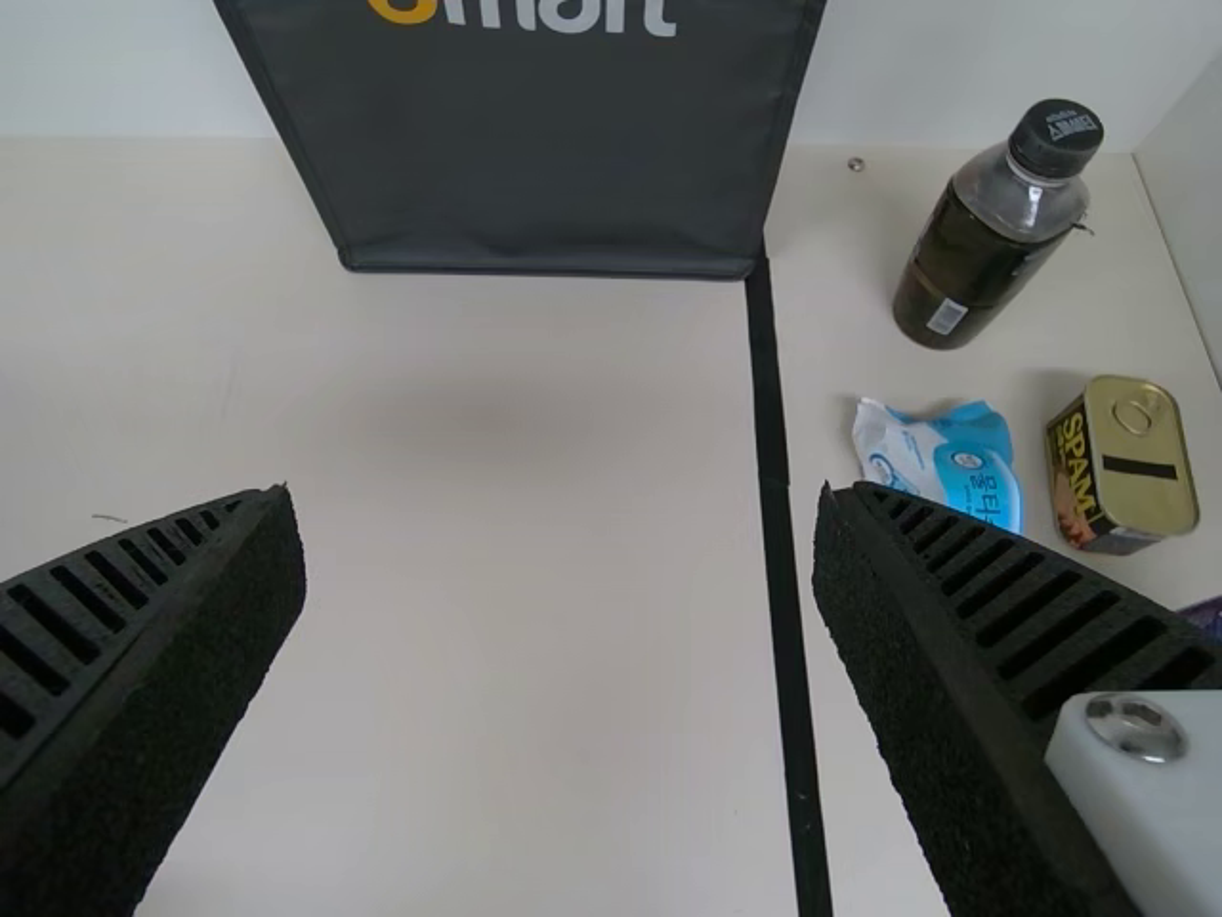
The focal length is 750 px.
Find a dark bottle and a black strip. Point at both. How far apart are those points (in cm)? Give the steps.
Dark bottle: pixel (995, 230), depth ~ 42.7 cm
Black strip: pixel (779, 518), depth ~ 47.0 cm
Offset across the image ~ 20.4 cm
Depth offset = 47.0 - 42.7 = 4.3 cm
Straight-line distance = sqrt(offset across the image**2 + depth offset**2) = sqrt(20.4**2 + 4.3**2) = 20.8 cm
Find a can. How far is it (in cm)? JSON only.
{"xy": [1123, 467], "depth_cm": 44.2}
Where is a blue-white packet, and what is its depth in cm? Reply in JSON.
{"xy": [948, 463], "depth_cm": 42.9}
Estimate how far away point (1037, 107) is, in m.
0.395
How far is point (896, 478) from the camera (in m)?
0.442
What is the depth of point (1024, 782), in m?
0.061
